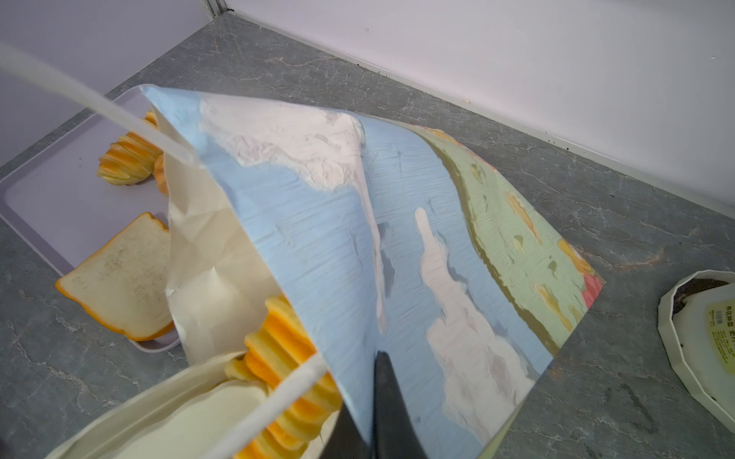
Q: Please verify whether the lens is less than 20 cm from point 351,388. Answer yes or no.
A: Yes.
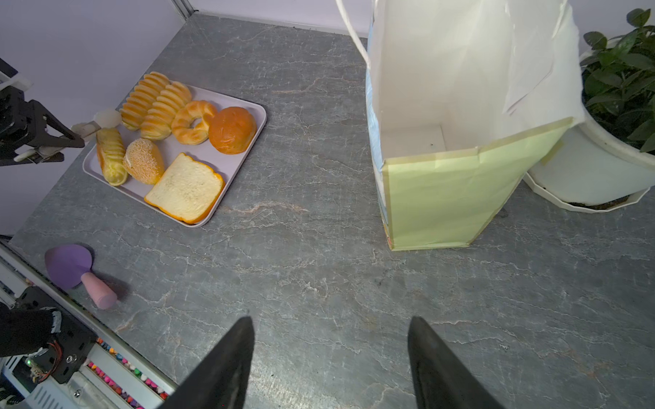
Q: Please verify whether the lens is less than 80 cm from point 328,349. Answer yes or no.
A: Yes.
